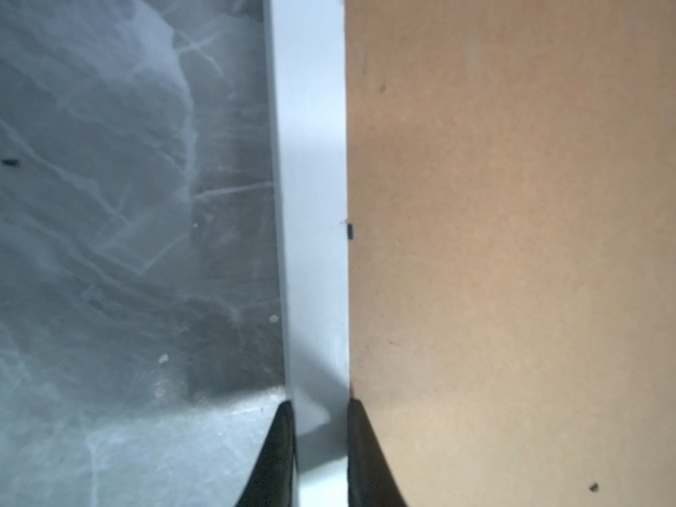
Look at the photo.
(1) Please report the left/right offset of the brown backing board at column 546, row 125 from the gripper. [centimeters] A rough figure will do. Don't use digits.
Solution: Right seven centimetres
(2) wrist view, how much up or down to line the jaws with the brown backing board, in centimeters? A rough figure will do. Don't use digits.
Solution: Up eight centimetres
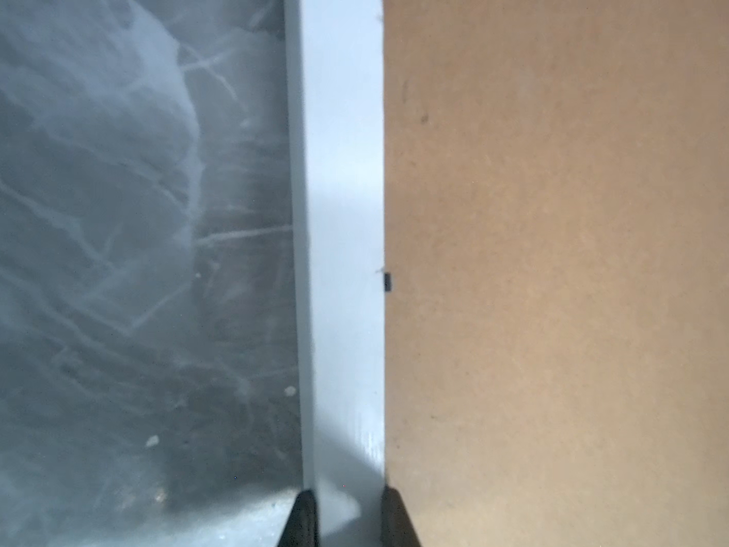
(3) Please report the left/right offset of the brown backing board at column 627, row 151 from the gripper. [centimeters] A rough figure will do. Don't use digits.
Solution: Right eight centimetres
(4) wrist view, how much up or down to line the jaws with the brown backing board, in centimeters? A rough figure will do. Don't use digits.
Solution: Up eight centimetres
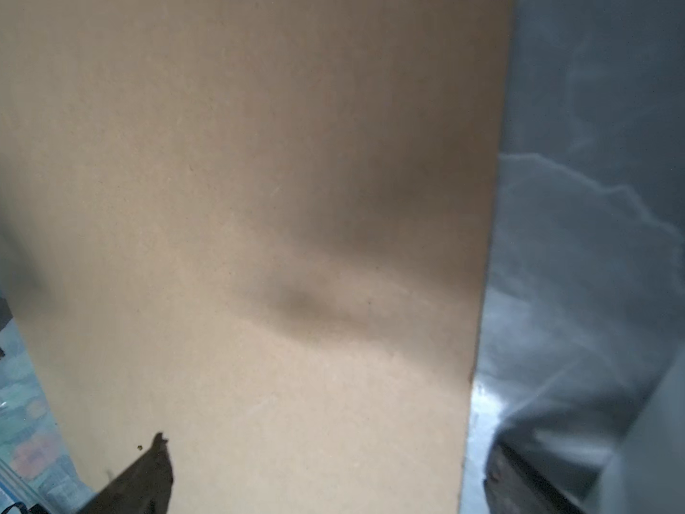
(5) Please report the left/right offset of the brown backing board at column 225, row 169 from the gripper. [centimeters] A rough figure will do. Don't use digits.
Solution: Left three centimetres
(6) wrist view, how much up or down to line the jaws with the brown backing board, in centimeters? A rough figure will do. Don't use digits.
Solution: Up seven centimetres
